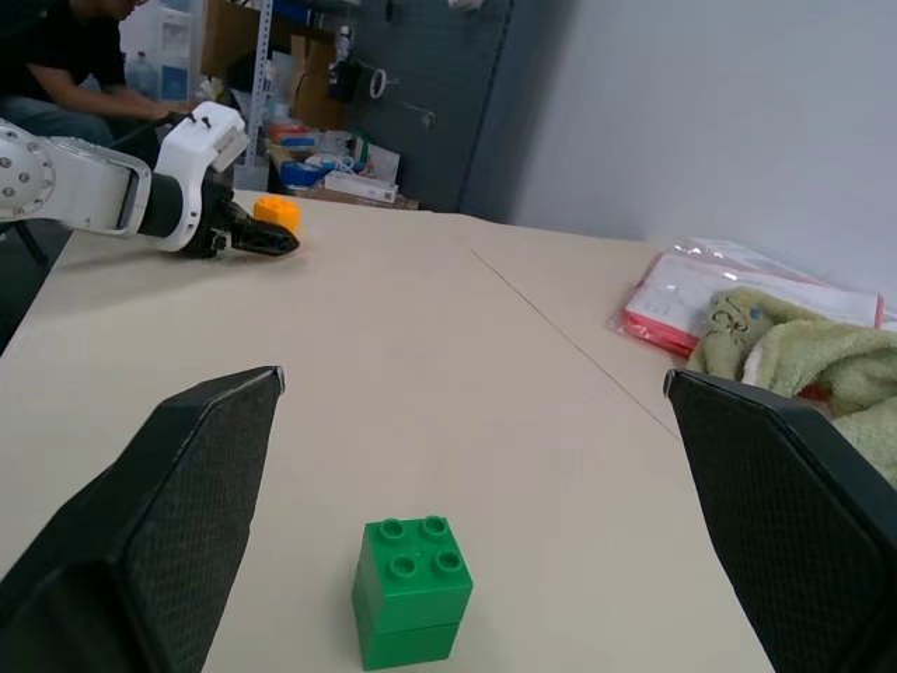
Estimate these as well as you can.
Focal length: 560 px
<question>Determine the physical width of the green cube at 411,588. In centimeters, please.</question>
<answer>About 3.9 cm</answer>
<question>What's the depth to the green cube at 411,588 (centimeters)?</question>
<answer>About 17.9 cm</answer>
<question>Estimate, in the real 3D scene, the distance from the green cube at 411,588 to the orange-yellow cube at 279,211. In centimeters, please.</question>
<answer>About 39.3 cm</answer>
